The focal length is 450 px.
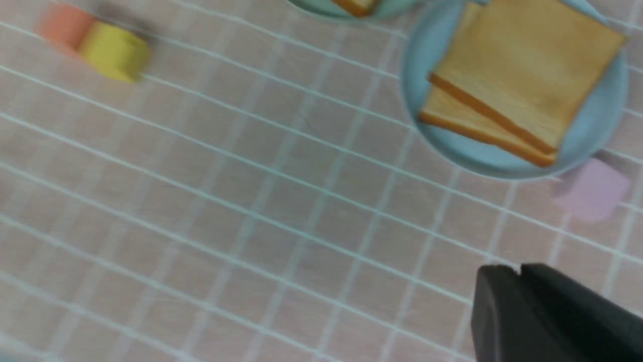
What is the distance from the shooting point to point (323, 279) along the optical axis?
36.8 cm

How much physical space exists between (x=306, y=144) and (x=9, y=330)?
0.279 metres

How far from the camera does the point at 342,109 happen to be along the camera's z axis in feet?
1.321

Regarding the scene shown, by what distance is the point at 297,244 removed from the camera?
37.4cm

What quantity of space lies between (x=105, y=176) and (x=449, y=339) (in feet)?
1.032

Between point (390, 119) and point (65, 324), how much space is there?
313mm

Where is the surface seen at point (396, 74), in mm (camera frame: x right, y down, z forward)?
(59, -103, 410)

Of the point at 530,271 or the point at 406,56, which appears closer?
the point at 530,271

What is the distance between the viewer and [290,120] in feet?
1.315

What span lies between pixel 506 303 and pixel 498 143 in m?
0.321

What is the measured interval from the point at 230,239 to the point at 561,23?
31.9 cm

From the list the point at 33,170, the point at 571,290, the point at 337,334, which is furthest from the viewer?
the point at 33,170

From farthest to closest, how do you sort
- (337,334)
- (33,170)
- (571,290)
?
(33,170), (337,334), (571,290)

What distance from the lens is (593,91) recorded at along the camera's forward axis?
15.51 inches

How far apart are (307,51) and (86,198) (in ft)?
0.756

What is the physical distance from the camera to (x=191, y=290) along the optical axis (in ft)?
1.202

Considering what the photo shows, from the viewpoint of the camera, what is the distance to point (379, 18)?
423 mm

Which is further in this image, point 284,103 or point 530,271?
point 284,103

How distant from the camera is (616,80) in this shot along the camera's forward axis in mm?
392

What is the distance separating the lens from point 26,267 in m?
0.372

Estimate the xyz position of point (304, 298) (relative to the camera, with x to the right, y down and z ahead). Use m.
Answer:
(-0.021, 0.088, 0.364)

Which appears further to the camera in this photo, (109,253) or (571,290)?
(109,253)

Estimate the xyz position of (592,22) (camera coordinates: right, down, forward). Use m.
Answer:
(0.207, -0.132, 0.364)
